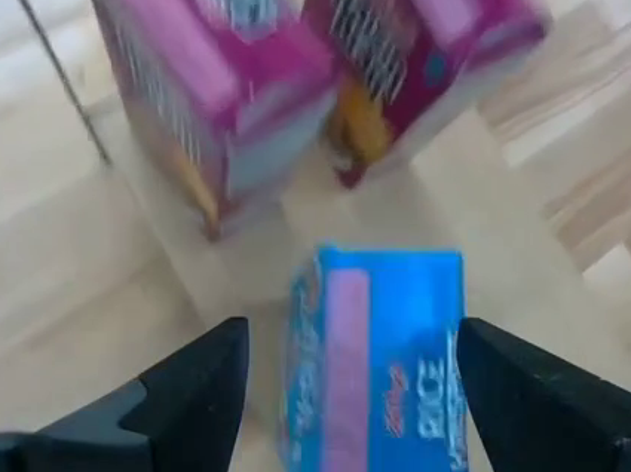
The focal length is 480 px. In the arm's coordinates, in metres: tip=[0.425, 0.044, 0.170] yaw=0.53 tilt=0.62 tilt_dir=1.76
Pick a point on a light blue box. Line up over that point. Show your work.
Light blue box: pixel (380, 379)
Going straight down, the gripper lands at: (349, 344)
Error right in the picture ≈ 0.007 m
Error up in the picture ≈ -0.009 m
Picture right, in the arm's axes = (cos(yaw), sin(yaw)) = (cos(0.53), sin(0.53)) = (0.863, 0.506)
Picture up, in the arm's axes = (-sin(yaw), cos(yaw)) = (-0.506, 0.863)
Move = error right * picture right + error up * picture up = 0.007 * (0.863, 0.506) + (-0.009) * (-0.506, 0.863) = (0.011, -0.004) m
New position = tip + move = (0.425, 0.044) + (0.011, -0.004) = (0.436, 0.040) m
Length of the move = sqrt(0.011^2 + (-0.004)^2) = 0.012 m
Lined up before moving (within 0.02 m)? 0.012 < 0.02, so yes
